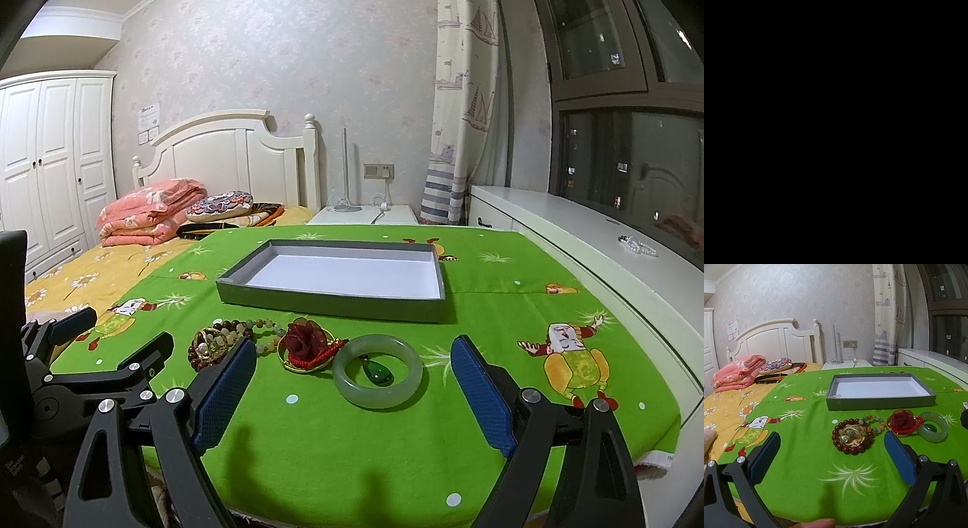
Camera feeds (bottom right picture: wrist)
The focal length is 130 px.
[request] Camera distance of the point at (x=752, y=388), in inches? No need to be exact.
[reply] around 41 in
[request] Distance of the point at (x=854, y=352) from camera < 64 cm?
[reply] no
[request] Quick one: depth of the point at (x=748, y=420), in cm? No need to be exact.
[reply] around 28 cm
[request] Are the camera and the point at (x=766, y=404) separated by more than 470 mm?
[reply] no
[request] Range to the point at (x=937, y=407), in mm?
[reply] around 254 mm
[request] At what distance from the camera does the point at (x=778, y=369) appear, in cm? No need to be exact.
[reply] around 109 cm
